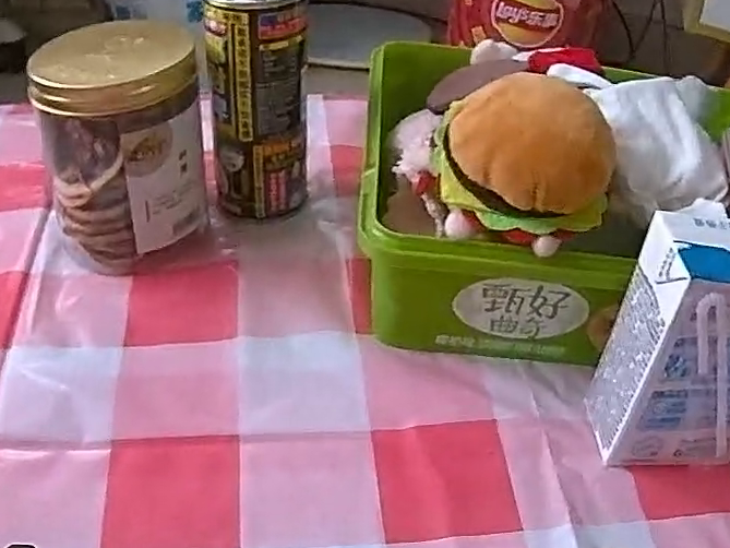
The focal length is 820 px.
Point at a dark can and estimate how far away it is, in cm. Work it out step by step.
Location: (259, 96)
Edge pixels: (212, 94), (304, 94)
Apparent size = 304 - 212 = 92 px
True size ≈ 4.7 cm
Depth = focal length * true size / apparent size = 820 * 4.7 / 92 = 41.9 cm
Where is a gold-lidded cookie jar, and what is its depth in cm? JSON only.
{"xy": [120, 145], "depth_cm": 35.8}
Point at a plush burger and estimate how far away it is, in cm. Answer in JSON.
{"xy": [524, 151], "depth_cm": 29.5}
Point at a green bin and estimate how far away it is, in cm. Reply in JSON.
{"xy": [497, 320], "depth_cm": 35.5}
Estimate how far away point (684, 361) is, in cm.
28.5
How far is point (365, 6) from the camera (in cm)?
136.8
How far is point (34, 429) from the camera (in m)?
0.340
